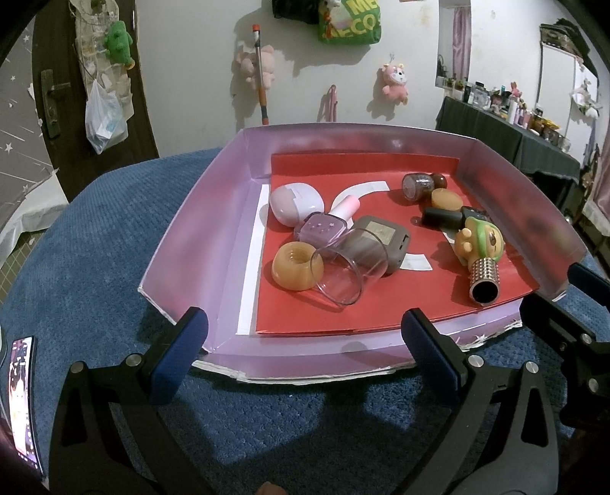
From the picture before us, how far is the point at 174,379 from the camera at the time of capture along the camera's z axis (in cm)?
6.7

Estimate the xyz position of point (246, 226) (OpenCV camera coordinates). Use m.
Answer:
(-0.049, -0.016, 0.200)

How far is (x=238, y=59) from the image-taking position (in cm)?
81.8

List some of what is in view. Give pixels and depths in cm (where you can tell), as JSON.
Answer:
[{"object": "tan ring-shaped cap", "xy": [294, 265]}, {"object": "pale lilac oval case", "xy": [295, 202], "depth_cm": 18.6}, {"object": "pink cap", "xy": [346, 207], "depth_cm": 19.3}, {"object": "red liner", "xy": [438, 238], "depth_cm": 18.1}]

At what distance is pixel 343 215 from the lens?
0.19 metres

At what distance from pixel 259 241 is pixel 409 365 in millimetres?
140

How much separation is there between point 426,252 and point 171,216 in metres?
0.24

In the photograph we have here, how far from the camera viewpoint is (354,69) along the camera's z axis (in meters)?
0.92

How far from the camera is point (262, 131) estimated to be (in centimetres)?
22.4

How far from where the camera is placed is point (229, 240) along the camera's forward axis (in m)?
0.18

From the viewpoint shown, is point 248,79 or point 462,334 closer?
point 462,334

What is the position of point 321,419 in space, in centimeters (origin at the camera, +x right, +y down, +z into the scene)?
(0.9, 8.7, 9.3)

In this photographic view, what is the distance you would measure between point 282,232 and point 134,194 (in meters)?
0.24

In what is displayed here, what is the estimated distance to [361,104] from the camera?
1.05 metres

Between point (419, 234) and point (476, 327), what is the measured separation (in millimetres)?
94

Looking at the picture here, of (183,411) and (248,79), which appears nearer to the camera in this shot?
(183,411)

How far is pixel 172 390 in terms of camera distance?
0.06 meters

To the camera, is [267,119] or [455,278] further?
[267,119]
